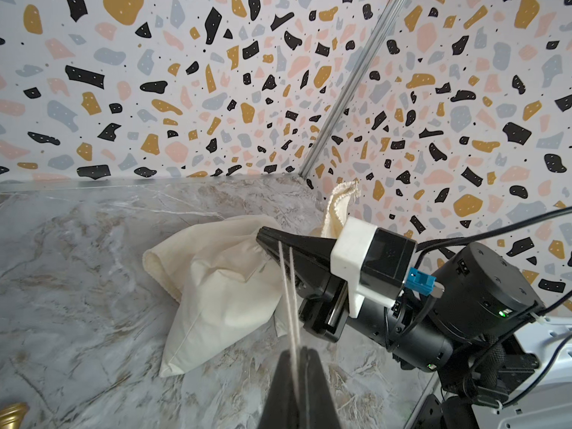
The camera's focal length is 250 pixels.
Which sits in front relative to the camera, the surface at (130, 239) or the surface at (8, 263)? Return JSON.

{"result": "surface at (8, 263)"}

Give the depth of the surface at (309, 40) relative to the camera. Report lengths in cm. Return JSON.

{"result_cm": 64.4}

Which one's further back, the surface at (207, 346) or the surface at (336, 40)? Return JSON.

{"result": "surface at (336, 40)"}

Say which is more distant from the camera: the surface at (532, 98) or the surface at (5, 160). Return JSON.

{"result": "surface at (532, 98)"}

